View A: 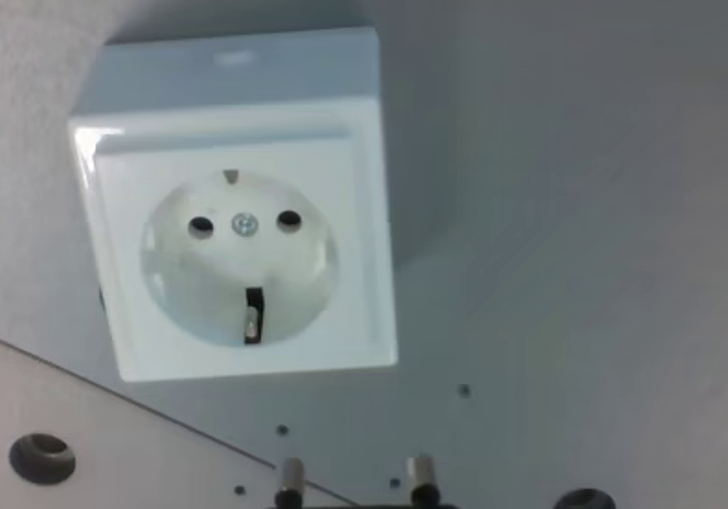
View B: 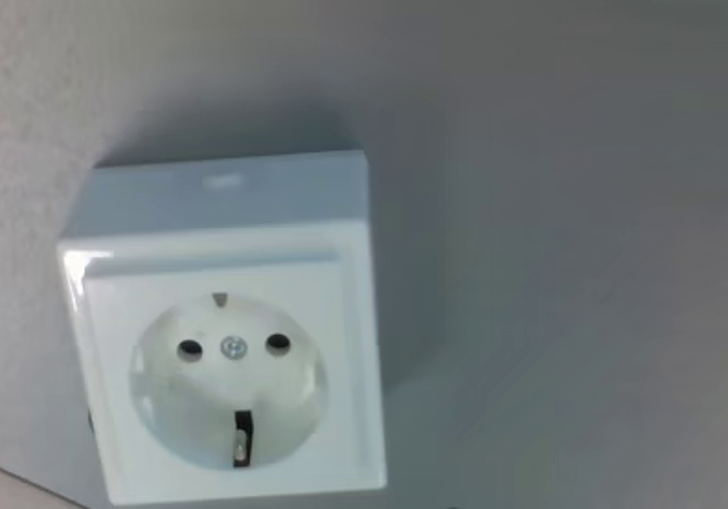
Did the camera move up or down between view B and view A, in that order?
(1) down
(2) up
1
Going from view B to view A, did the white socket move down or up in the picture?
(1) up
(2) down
1
